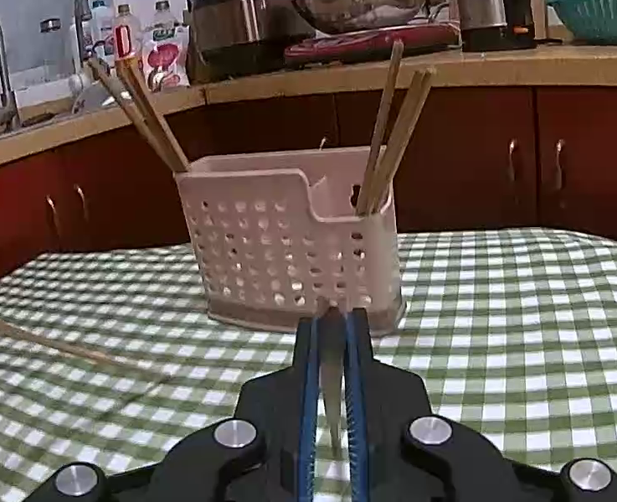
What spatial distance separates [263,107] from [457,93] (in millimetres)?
420

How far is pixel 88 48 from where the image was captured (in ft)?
4.317

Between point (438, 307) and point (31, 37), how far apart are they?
5.166 ft

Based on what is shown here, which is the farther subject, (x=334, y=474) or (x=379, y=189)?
(x=379, y=189)

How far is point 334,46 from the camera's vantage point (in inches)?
37.72

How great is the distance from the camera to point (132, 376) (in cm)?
41.2

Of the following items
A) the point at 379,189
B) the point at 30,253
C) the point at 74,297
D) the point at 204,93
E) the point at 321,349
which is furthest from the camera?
the point at 204,93

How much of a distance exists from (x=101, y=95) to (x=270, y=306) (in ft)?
2.943

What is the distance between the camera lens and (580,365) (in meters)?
0.327

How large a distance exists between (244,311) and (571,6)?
0.814 m

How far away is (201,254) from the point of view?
0.463 metres

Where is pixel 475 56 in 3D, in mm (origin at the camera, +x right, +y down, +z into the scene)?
(274, -315, 768)

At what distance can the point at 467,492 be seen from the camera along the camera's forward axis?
64 millimetres

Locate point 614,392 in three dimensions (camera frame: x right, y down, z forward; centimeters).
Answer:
(20.2, 9.9, 29.1)

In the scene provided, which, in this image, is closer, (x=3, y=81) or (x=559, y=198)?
(x=559, y=198)

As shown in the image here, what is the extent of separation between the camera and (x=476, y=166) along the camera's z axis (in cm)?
75.2

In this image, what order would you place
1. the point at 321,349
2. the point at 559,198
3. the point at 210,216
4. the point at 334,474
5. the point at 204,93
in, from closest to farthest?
the point at 321,349, the point at 334,474, the point at 210,216, the point at 559,198, the point at 204,93

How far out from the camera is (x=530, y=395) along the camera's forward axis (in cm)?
31.5

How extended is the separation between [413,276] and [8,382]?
0.409 meters

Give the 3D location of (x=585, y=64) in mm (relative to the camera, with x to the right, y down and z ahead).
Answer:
(362, -238, 569)

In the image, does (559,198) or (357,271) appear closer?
(357,271)

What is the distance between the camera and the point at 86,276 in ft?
2.122

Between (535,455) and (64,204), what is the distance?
0.876 meters
